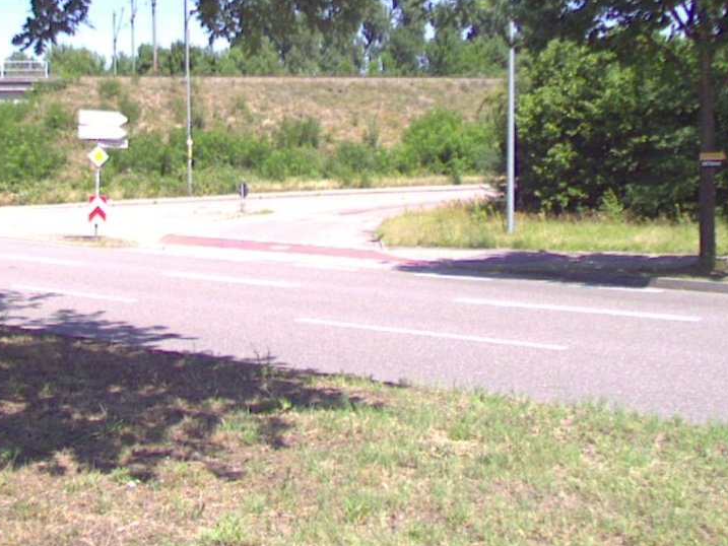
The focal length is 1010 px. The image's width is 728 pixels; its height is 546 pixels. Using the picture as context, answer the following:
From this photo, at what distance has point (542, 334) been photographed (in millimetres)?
10865

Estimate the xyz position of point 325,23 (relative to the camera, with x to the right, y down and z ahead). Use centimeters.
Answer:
(-23, -142, 590)

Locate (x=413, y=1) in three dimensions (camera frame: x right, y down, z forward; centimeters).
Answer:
(25, -137, 527)

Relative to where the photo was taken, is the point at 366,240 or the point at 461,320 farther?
the point at 366,240

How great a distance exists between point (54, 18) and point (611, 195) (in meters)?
25.9

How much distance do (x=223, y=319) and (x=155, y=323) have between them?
0.86 meters

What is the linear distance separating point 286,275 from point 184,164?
34876mm

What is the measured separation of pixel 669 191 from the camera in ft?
90.0

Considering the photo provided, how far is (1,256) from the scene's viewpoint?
22.9 metres

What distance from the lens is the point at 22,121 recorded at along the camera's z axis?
175 feet

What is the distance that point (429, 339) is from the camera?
10.3 metres

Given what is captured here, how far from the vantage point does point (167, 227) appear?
34087mm

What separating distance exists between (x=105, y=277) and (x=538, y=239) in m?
10.8

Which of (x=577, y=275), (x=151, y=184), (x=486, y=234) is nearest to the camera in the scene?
(x=577, y=275)

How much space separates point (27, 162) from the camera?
47.7 metres

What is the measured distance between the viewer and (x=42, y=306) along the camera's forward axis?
42.0ft

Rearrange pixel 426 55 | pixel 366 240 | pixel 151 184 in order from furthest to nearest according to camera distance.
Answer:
pixel 426 55, pixel 151 184, pixel 366 240

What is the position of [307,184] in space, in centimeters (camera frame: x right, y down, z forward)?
(-301, -447, 5243)

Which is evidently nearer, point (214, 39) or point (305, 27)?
point (305, 27)

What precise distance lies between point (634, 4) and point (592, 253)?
6.27 meters

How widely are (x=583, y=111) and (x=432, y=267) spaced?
1012 centimetres

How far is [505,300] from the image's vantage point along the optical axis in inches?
572

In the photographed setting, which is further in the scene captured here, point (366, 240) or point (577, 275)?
point (366, 240)
